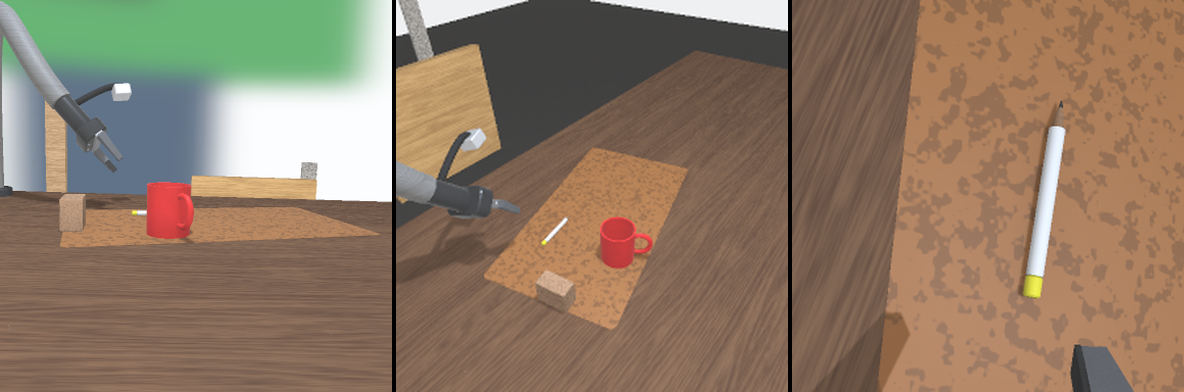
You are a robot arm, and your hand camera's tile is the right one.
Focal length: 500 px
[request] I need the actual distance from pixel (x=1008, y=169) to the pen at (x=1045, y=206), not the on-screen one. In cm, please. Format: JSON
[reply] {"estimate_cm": 3}
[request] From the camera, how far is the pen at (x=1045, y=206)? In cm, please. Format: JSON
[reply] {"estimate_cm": 26}
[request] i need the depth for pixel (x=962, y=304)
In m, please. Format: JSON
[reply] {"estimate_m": 0.25}
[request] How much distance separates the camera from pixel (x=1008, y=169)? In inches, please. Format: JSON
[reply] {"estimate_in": 11}
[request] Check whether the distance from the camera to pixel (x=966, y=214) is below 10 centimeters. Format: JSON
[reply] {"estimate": false}
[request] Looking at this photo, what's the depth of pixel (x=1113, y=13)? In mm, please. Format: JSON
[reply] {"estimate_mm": 315}
